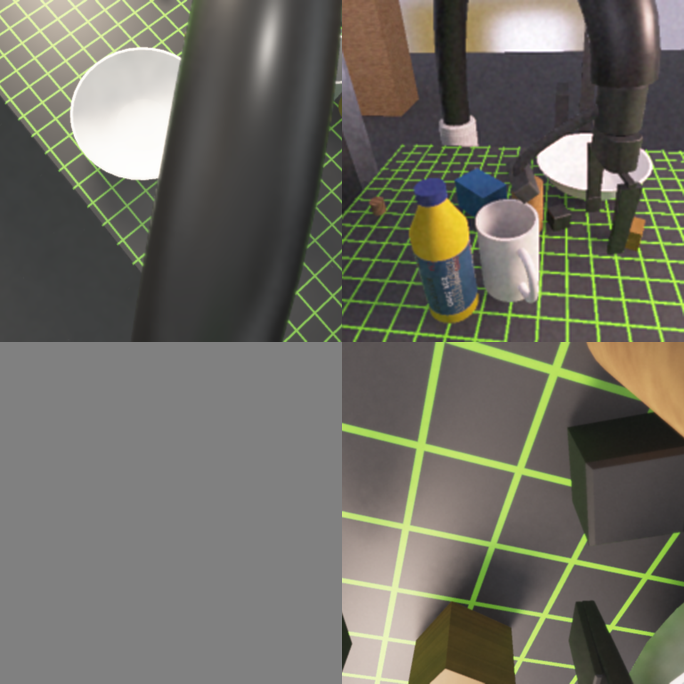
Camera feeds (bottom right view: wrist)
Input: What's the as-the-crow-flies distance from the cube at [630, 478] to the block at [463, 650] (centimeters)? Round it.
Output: 9 cm
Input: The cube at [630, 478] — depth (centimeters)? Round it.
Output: 10 cm
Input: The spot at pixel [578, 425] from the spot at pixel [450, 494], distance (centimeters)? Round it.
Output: 5 cm
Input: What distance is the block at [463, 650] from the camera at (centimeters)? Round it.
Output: 14 cm
